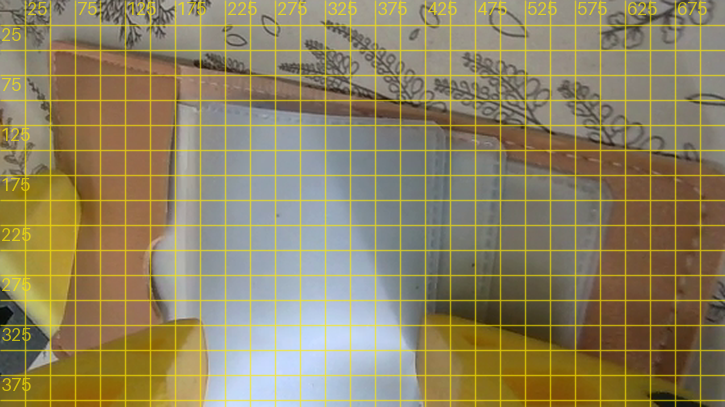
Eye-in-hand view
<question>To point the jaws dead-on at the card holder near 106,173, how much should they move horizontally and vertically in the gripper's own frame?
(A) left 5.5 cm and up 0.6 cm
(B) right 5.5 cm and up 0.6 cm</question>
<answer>(A) left 5.5 cm and up 0.6 cm</answer>
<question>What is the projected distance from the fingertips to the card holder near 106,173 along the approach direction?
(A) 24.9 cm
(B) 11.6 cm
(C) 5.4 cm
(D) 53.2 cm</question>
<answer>(C) 5.4 cm</answer>
